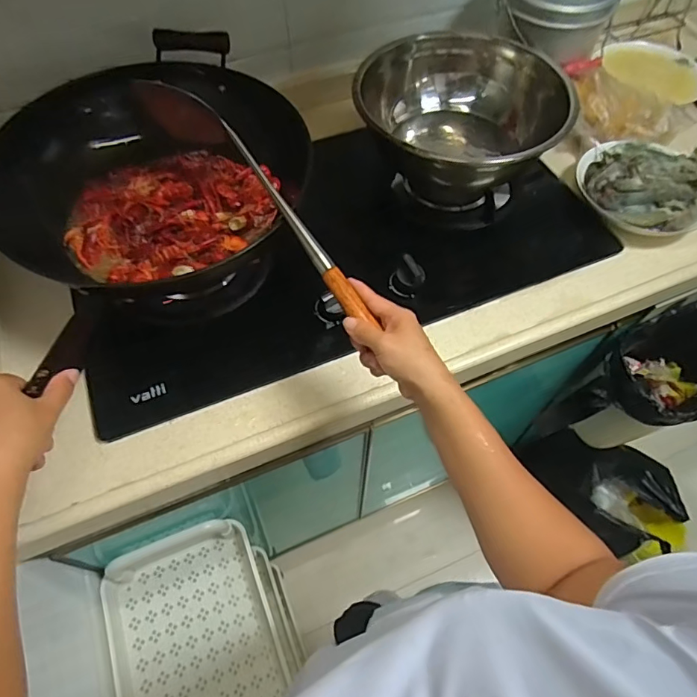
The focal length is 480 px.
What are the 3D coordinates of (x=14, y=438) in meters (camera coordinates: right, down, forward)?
(-0.220, 0.059, 0.319)

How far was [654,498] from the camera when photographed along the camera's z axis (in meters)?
1.109

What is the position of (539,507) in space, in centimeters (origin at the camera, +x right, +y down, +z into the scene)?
(15.0, 12.6, 38.2)

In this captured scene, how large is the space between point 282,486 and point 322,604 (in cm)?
30.1

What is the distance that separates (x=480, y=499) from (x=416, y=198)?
0.511 m

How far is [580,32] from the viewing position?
29.47 inches

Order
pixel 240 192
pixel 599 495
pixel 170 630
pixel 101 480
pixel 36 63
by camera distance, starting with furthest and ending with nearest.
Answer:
pixel 599 495, pixel 36 63, pixel 170 630, pixel 240 192, pixel 101 480

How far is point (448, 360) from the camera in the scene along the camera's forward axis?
0.609 m

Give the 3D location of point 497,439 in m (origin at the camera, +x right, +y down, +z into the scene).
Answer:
(0.121, 0.074, 0.393)

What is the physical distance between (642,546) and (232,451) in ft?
3.205

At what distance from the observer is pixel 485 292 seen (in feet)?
2.596

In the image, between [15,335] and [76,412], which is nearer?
[76,412]

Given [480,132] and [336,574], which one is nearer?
[480,132]

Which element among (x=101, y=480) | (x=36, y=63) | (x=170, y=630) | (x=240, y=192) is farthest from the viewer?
(x=36, y=63)

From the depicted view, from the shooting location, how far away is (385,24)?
85.8cm

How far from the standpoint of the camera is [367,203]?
77.2 centimetres

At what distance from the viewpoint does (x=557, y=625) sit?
0.732ft

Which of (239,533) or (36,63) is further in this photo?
(36,63)

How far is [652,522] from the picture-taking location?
3.864ft

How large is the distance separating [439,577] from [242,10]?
127.1 cm

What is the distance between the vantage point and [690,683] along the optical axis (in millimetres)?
183

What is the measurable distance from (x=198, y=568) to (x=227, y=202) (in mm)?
541

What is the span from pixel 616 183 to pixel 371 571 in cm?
102.1
